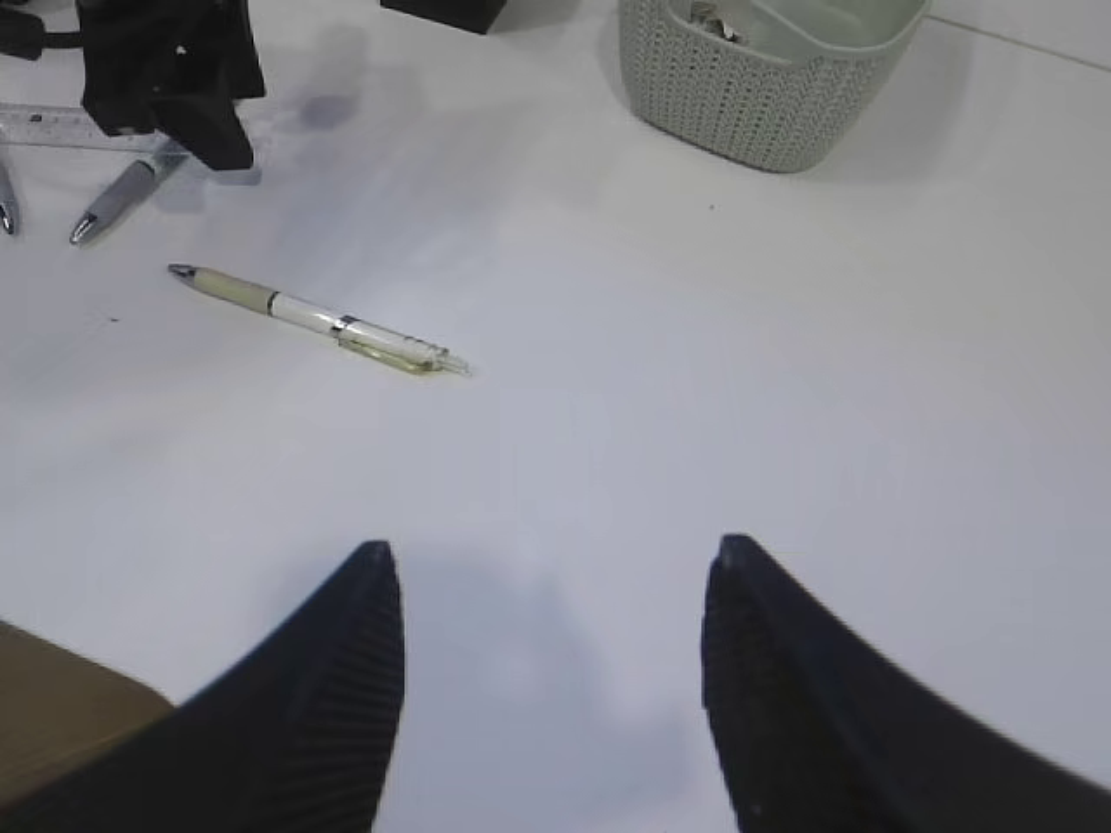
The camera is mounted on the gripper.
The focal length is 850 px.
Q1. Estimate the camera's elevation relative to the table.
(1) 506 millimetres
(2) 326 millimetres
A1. 2

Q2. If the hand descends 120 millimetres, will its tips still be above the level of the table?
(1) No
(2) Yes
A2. 2

